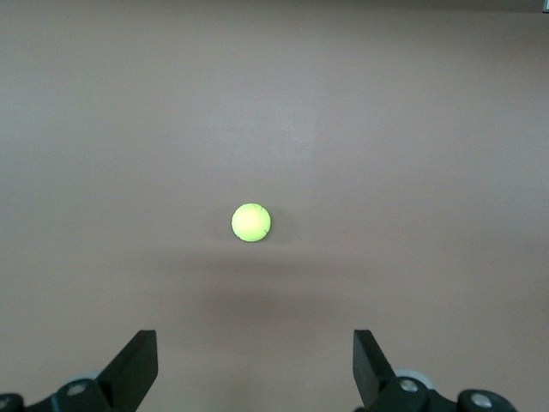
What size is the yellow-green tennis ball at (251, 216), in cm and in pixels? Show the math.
Physical size: about 6.4 cm
Edges: (251, 203), (251, 241)
Size in pixels = 241 - 203 = 38 px
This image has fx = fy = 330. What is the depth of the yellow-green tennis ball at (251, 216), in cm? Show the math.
Depth = focal length * physical size / size in pixels = 330 * 6.4 / 38 = 55.6 cm
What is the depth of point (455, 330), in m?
0.62
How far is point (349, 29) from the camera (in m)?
0.58
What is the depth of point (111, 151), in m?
0.59
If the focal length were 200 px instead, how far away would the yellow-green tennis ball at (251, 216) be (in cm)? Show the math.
Depth = focal length * physical size / size in pixels = 200 * 6.4 / 38 = 33.7 cm
